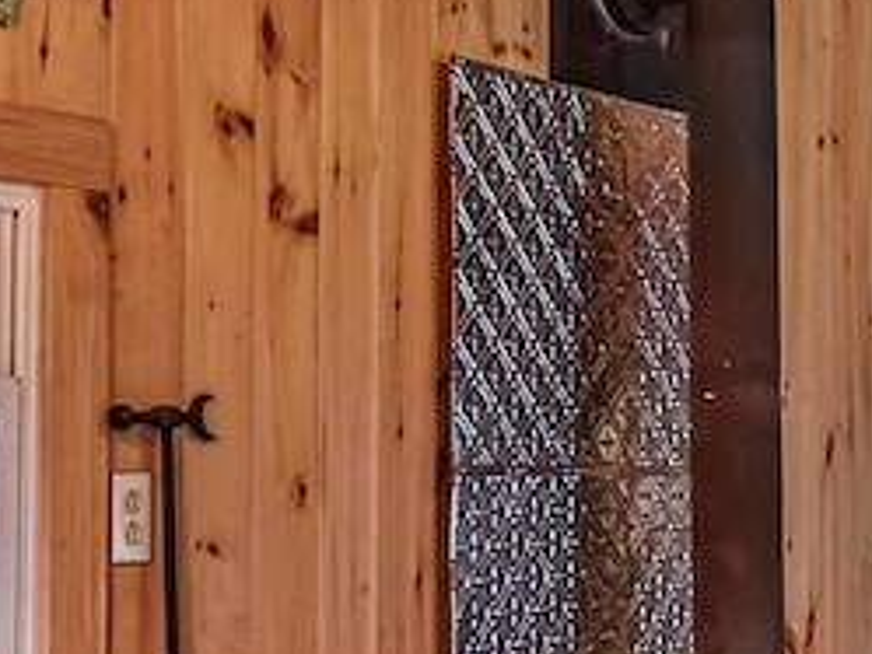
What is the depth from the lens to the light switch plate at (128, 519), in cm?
243.9
